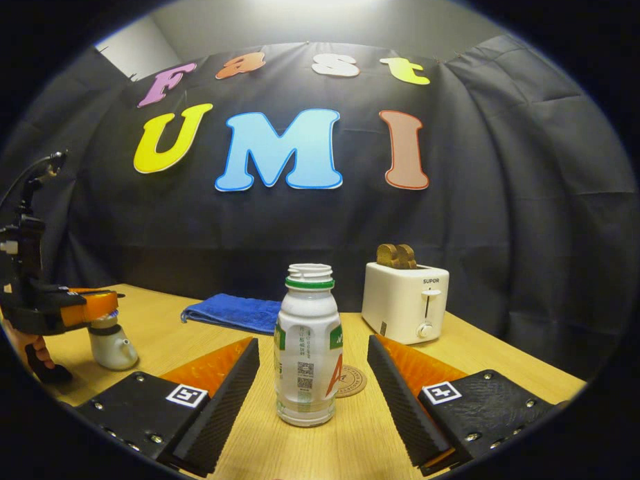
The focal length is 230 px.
(1) Where along the depth axis is point <131, 215>, counting from the camera? I need it in cm. Return JSON.
Solution: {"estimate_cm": 55.2}
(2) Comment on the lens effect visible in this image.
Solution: Strong fisheye distortion with dark, rounded corners.
(3) How long would a straight line from point <316, 350> to the bottle at <307, 346> be? I need it in cm. Return JSON.
Solution: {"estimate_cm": 0.7}
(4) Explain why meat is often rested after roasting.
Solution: Resting lets the juices settle so that less runs out when the meat is cut.
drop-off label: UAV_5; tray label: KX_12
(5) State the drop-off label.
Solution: UAV_5
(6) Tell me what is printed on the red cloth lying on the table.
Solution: The cloth is blue, with no visible print.
(7) Would you say point <316, 350> is behind point <262, 158>, depth-wise, from the camera's view? Return JSON.
Solution: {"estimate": false}
(8) Which is closest to the camera between the bottle at <307, 346> and the coaster at <352, 380>? Return JSON.
Solution: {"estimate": "bottle"}
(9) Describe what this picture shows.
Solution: A gripper's two jaws reach toward an open white bottle on a wooden table, with a toaster, a folded cloth and another gripper device nearby, in front of a black curtain with colourful letters.
